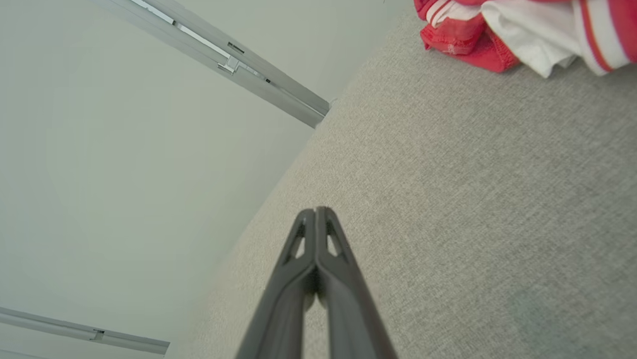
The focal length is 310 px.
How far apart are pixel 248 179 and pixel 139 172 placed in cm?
25.5

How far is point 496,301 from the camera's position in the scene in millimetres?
142

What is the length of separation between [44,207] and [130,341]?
1.821 feet

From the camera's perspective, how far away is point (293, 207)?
13.71 inches

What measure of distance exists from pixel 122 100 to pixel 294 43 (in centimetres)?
38.1

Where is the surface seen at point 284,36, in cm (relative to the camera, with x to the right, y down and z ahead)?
(-7.1, -29.3, 64.1)

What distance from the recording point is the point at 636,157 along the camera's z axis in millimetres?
125

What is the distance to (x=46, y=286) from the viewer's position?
0.809m

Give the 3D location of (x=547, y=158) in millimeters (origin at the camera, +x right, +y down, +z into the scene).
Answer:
(110, -10, 152)

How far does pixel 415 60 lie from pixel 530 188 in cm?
16.9

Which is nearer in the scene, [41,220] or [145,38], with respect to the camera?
[145,38]

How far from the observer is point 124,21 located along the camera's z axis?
0.566 m

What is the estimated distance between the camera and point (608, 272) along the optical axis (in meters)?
0.116

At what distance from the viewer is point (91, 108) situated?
62.3 cm

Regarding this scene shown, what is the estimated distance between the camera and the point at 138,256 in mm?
824

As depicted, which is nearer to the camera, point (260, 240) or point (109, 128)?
point (260, 240)

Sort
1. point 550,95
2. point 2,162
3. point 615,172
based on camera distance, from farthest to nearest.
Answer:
point 2,162 > point 550,95 > point 615,172

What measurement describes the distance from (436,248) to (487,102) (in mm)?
96

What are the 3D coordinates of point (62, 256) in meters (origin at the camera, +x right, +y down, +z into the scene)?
(-0.690, 0.208, 0.774)

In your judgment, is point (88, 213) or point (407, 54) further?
point (88, 213)

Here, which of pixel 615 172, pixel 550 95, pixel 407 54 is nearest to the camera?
pixel 615 172

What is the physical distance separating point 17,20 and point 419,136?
2.425 feet

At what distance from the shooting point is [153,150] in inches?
27.25
